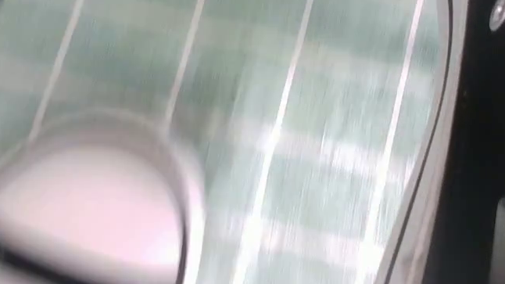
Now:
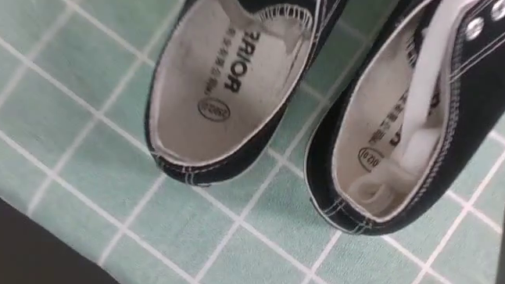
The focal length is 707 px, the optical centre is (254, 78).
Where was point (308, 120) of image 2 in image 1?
out of view
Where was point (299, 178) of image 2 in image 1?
out of view
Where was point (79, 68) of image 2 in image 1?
out of view
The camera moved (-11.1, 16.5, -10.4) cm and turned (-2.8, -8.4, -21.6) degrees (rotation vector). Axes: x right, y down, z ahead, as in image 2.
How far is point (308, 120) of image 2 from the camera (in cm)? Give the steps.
Match in image 1: out of view, so can't triangulate
Depth ≈ 38.8 cm
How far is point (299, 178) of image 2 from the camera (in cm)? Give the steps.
Match in image 1: out of view, so can't triangulate
Depth ≈ 38.6 cm
